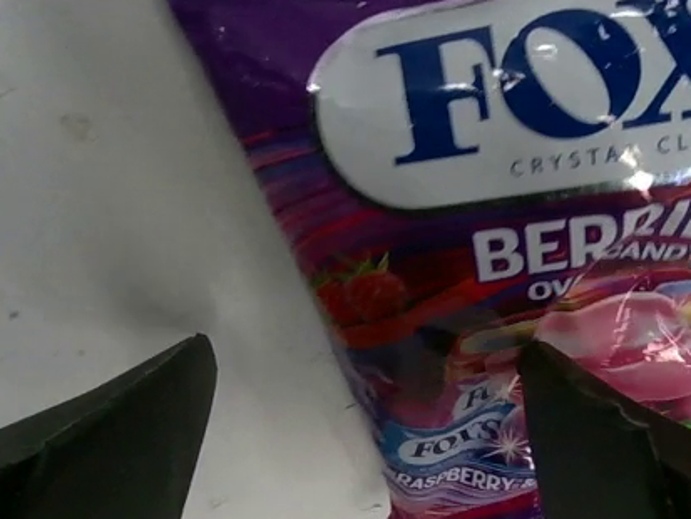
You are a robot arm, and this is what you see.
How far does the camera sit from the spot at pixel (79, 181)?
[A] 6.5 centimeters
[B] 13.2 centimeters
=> [B] 13.2 centimeters
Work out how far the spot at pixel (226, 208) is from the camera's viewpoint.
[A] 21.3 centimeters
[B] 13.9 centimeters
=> [B] 13.9 centimeters
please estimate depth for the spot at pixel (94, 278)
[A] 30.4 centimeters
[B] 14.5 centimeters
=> [B] 14.5 centimeters
